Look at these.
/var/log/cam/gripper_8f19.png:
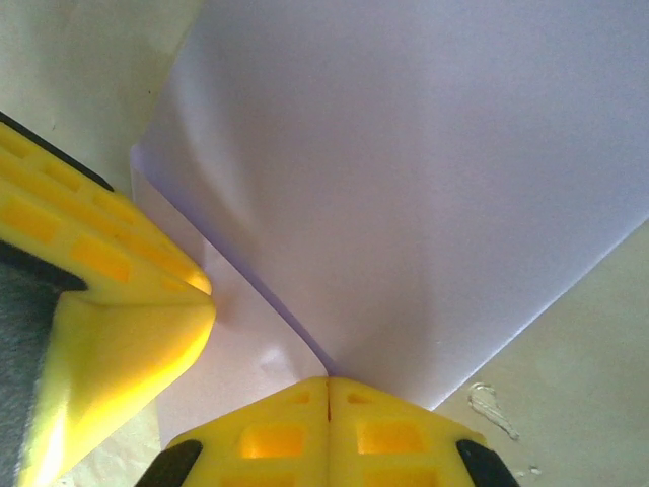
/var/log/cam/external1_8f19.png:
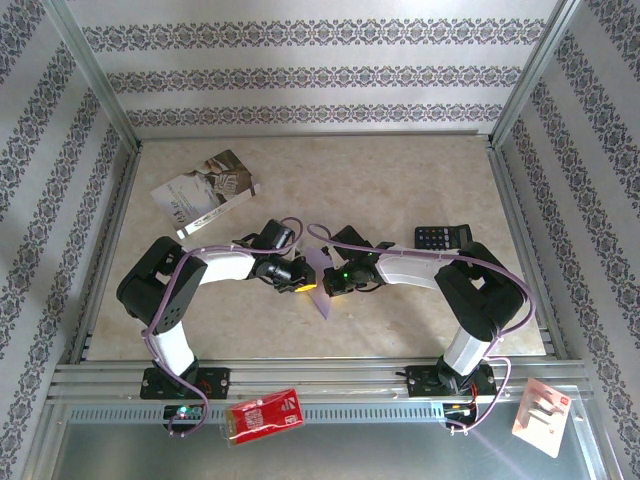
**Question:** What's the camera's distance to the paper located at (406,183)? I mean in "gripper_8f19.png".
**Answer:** 3.1 inches

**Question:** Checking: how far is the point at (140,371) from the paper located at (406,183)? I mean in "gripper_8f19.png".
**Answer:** 2.4 inches

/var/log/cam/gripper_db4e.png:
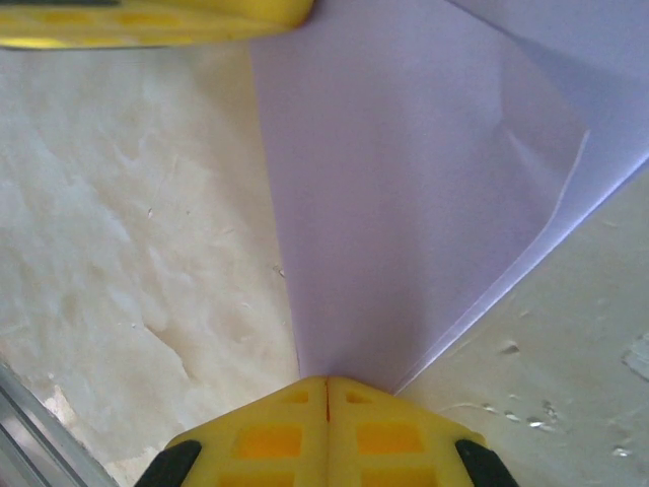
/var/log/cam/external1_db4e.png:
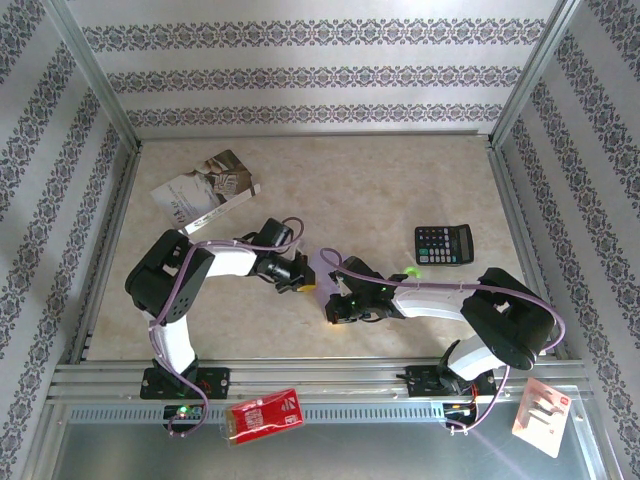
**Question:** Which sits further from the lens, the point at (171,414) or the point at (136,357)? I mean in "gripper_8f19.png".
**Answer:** The point at (171,414)

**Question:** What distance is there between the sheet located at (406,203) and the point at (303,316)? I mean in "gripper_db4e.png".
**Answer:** 1.5 inches

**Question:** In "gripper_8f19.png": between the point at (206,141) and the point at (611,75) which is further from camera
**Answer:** The point at (206,141)

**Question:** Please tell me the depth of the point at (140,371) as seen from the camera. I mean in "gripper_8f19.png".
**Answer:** 2.7 inches

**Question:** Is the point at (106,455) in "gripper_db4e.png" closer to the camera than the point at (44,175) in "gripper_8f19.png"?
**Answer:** No

